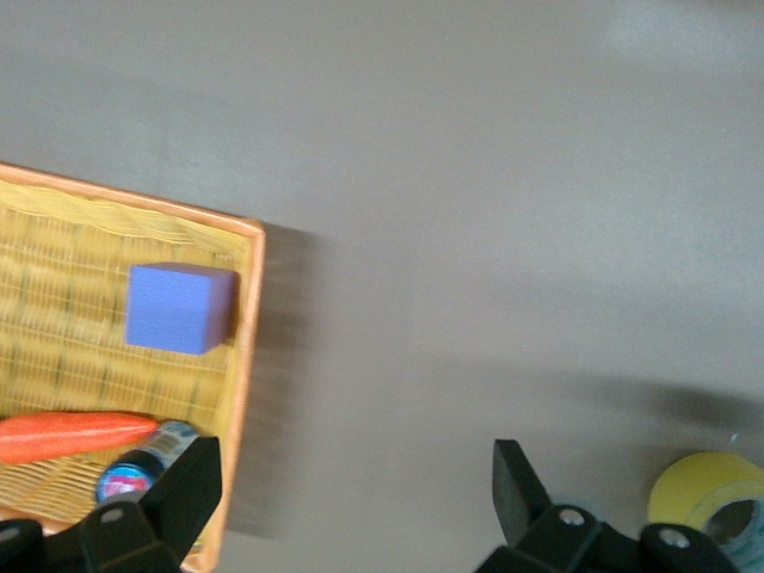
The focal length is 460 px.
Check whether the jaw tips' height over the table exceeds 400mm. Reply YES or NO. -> NO.
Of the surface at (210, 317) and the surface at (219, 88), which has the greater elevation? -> The surface at (210, 317).
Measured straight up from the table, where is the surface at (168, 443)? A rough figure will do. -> 43mm.
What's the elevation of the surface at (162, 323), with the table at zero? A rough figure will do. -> 67mm.
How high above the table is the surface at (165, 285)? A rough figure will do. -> 67mm.
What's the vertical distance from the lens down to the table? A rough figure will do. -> 402mm.
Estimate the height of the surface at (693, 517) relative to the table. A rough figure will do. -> 52mm.
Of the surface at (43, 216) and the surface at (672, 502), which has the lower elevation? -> The surface at (43, 216).
